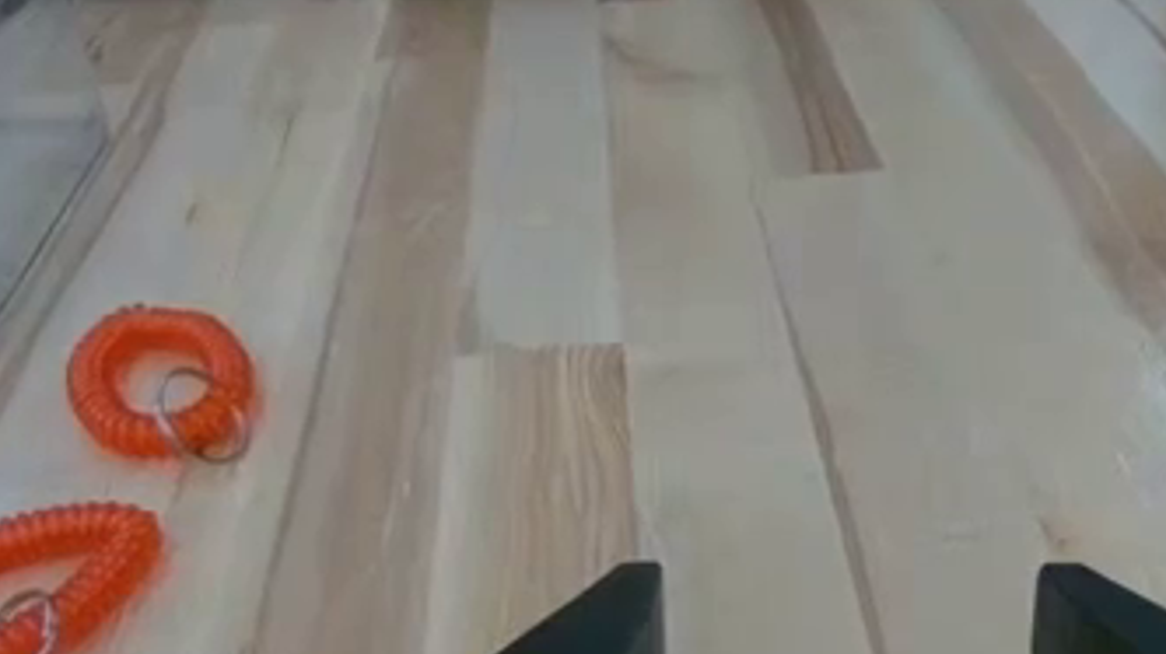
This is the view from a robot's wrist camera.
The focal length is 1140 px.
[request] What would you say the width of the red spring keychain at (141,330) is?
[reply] about 46 millimeters
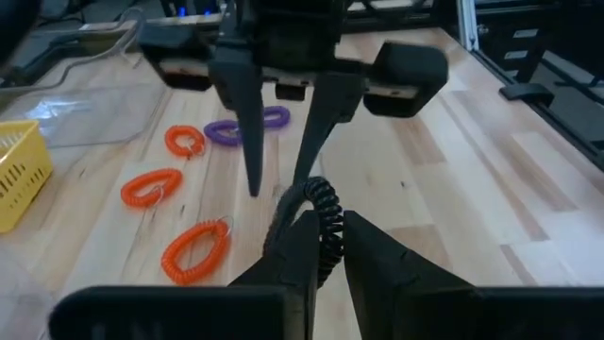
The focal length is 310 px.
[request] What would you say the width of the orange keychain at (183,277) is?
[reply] about 60 millimeters
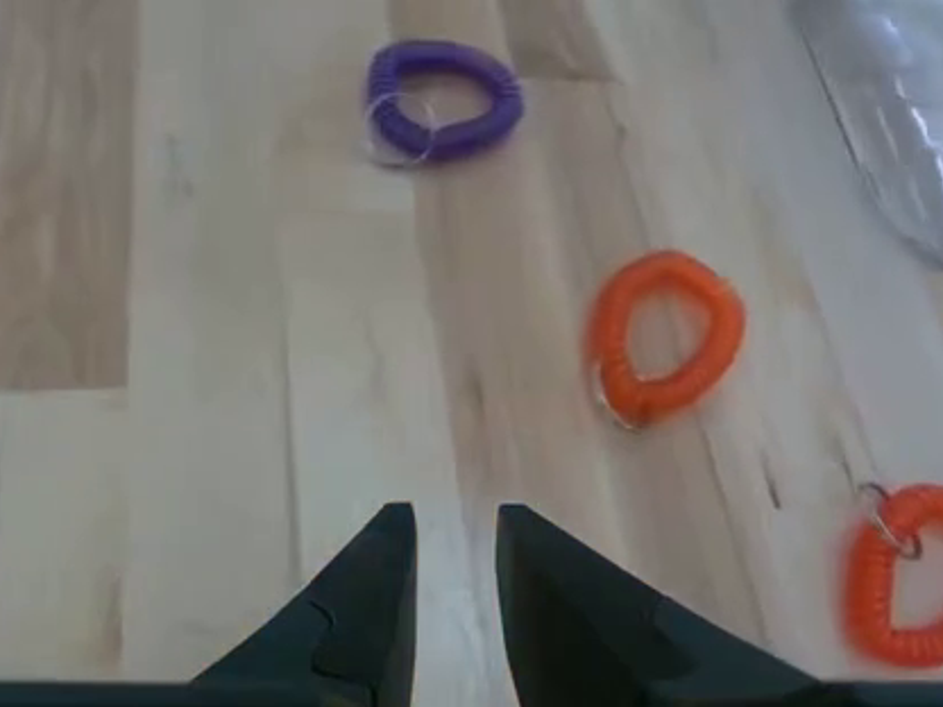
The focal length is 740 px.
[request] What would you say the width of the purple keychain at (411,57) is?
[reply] about 53 millimeters
